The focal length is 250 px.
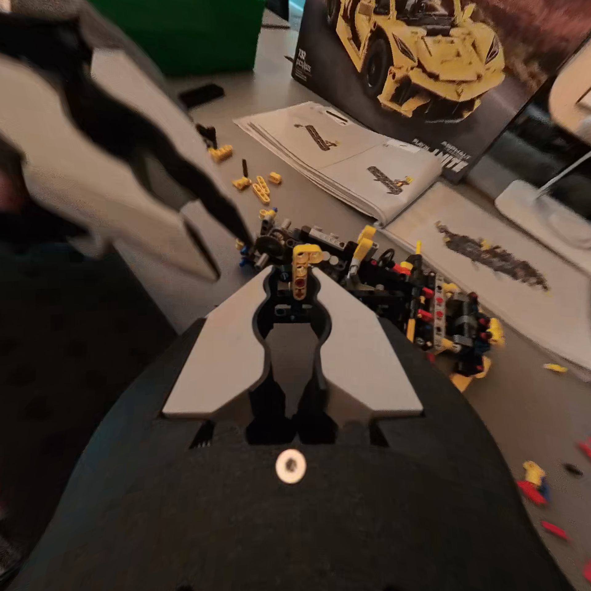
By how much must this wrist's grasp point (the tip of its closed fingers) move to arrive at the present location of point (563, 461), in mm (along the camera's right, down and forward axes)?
(219, 150, 50)

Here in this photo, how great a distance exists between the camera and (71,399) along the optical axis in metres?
0.132

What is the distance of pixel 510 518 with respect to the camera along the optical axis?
46 mm

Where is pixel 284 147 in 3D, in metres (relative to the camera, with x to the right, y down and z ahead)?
(-0.015, -0.207, 0.348)

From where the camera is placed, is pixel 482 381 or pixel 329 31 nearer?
pixel 482 381

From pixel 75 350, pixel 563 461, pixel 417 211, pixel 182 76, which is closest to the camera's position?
pixel 75 350

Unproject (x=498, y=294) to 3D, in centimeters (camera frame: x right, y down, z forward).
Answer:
(23.7, -0.1, 28.9)

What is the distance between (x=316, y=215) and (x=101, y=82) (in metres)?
0.218

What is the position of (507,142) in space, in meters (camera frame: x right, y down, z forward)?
(2.262, -1.626, 2.643)

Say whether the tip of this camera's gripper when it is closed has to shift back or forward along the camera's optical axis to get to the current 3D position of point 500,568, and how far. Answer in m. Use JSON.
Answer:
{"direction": "back", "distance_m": 0.114}

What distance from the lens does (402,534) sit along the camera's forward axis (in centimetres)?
4.1

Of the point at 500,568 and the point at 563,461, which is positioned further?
the point at 563,461

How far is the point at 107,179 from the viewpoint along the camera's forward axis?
84 millimetres

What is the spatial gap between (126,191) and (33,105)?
3.6 centimetres

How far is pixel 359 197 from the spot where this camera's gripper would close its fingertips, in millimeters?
198

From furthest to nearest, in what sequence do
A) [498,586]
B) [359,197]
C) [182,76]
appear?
1. [182,76]
2. [359,197]
3. [498,586]

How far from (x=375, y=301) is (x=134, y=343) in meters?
0.158

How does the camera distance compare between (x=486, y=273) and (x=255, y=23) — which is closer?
(x=486, y=273)

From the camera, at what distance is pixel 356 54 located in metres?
0.404

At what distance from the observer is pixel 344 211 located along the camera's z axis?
30.8cm

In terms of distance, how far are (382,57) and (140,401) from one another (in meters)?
0.539

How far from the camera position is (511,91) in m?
0.320

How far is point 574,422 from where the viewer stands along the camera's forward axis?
0.736 feet

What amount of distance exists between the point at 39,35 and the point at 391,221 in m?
0.309

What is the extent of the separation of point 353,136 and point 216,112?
21.8 centimetres

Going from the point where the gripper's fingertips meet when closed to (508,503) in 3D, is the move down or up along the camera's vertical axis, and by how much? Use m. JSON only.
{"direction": "down", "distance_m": 0.055}

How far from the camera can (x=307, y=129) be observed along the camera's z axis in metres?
0.391
